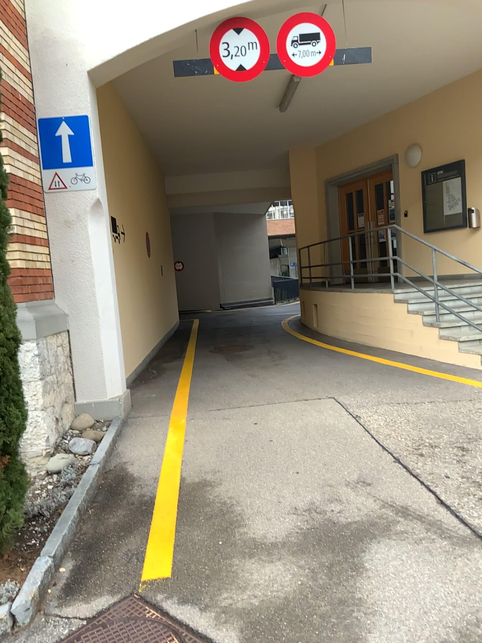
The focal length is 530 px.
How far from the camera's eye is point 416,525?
299 centimetres

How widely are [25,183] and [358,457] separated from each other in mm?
3513

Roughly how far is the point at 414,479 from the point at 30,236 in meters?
3.61

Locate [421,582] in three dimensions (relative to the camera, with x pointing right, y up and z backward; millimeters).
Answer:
(850, -1254, -2498)

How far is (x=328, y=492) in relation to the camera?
3.50 meters

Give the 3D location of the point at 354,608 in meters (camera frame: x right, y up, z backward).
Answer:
(0.51, -1.30, -2.38)

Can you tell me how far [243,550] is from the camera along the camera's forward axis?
115 inches

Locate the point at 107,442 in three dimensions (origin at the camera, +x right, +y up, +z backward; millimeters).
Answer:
(-1135, -1097, -4594)

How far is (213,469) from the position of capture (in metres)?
4.01

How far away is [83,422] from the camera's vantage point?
496 cm

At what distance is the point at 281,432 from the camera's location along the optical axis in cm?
467

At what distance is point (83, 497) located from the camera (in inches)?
143

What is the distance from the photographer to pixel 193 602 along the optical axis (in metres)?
2.51

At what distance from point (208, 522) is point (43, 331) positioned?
2450 millimetres

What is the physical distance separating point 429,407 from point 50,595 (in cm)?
356

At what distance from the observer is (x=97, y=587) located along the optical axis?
2.71 metres

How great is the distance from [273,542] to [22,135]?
12.0 ft
